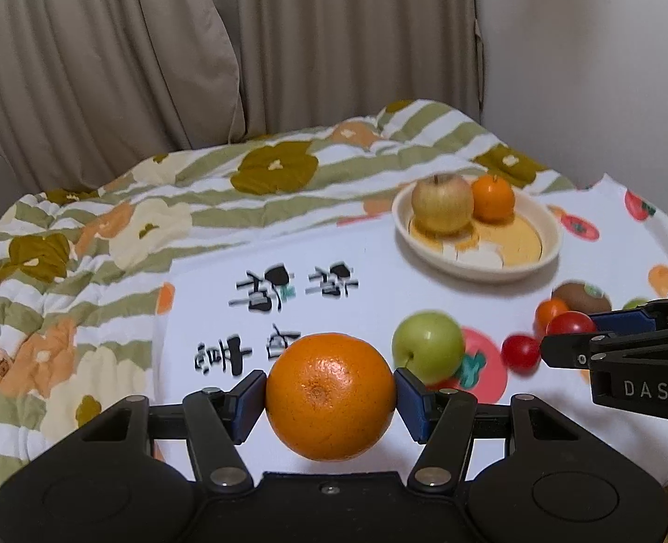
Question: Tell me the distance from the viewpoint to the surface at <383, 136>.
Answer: 120.3 cm

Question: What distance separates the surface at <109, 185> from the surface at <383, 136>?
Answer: 112.3 cm

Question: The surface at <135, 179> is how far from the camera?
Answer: 115.7 cm

